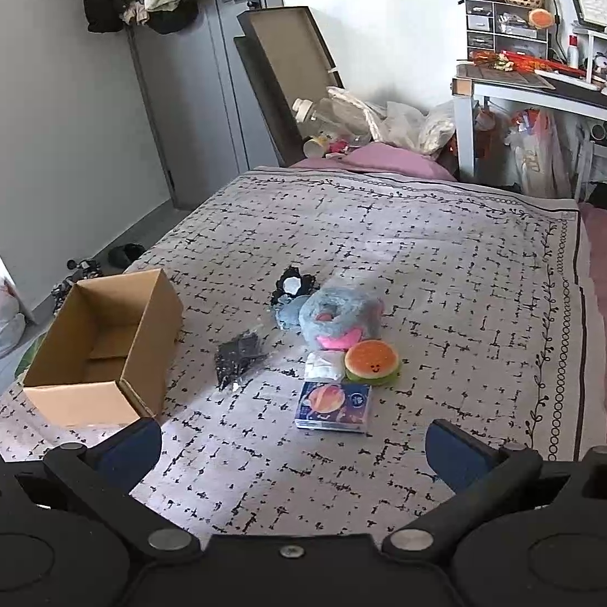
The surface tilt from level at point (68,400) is 87 degrees.
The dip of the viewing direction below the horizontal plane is 40 degrees.
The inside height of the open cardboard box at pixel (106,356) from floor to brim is 8.8 cm.
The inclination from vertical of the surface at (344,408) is 87 degrees.
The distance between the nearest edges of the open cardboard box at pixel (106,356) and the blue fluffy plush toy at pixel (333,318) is 17.2 cm.
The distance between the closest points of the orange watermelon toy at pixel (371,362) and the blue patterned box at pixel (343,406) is 1.4 cm.
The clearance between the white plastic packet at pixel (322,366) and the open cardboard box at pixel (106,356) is 17.3 cm.
